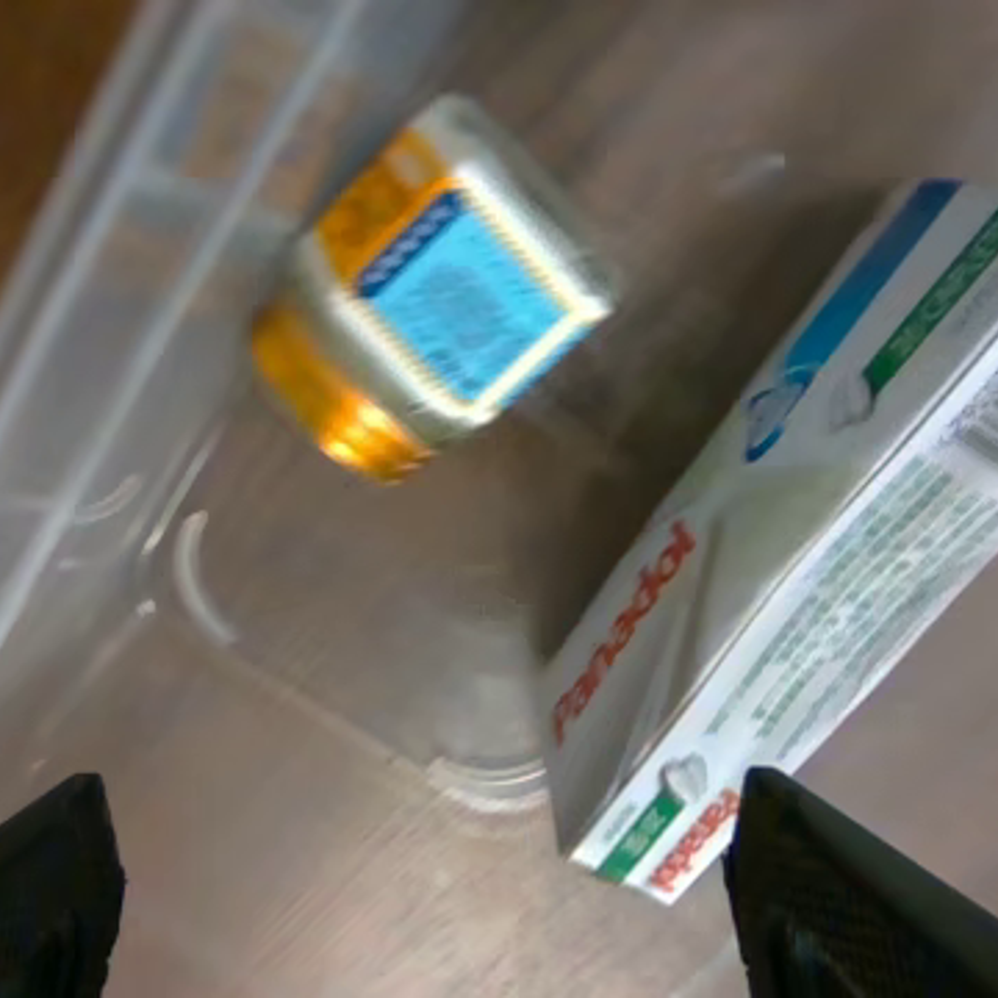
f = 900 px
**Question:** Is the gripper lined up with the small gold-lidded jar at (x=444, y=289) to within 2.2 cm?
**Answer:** No.

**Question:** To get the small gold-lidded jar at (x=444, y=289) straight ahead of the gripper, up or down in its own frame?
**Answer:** Up.

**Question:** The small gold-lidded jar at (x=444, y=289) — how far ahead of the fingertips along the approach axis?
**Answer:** Roughly 0.061 m.

